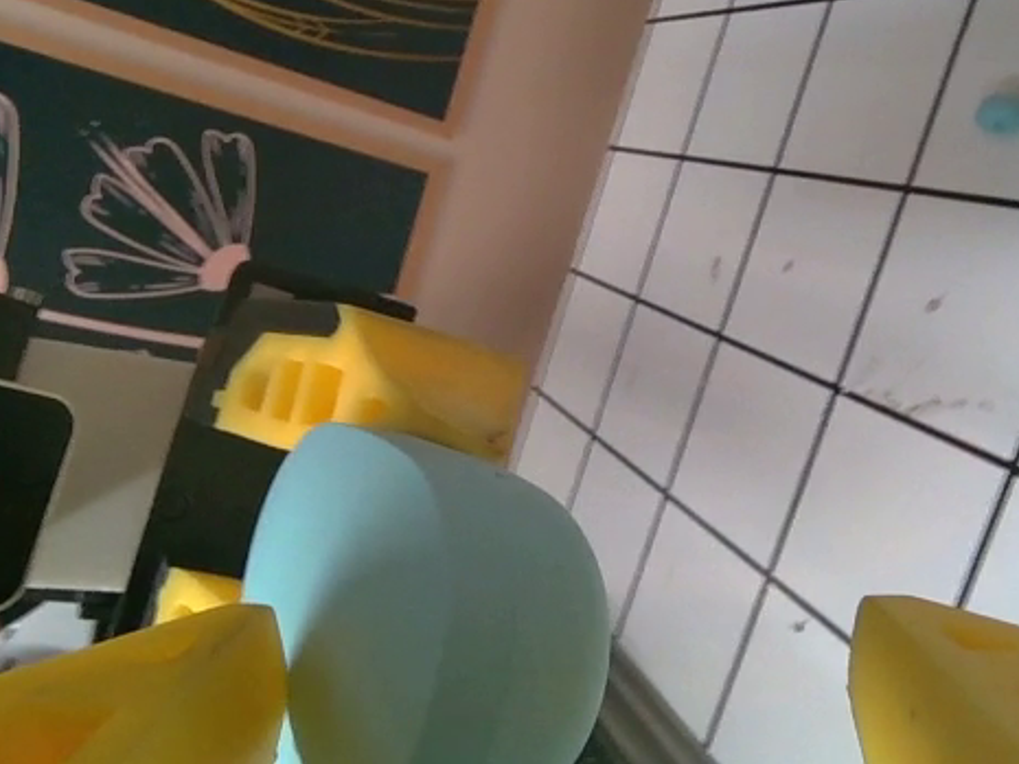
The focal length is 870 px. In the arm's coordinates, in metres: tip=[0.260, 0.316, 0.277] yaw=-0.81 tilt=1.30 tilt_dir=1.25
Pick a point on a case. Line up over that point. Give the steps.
Case: at (448, 646)
Where the gripper would land: (566, 645)
Gap right in the image ≈ 0.004 m
Gap up in the image ≈ -0.003 m
Image right, in the arm's axes = (cos(yaw), sin(yaw)) = (cos(-0.81), sin(-0.81)) = (0.689, -0.724)
Image up, in the arm's axes = (-sin(yaw), cos(yaw)) = (0.724, 0.689)
Move = gap right * image right + gap up * image up = 0.004 * (0.689, -0.724) + (-0.003) * (0.724, 0.689) = (0.001, -0.005) m
New position = tip + move = (0.260, 0.316) + (0.001, -0.005) = (0.261, 0.311) m
Length of the move = sqrt(0.001^2 + (-0.005)^2) = 0.005 m
Lined up before the move (within 0.02 m)? 0.005 < 0.02, so yes
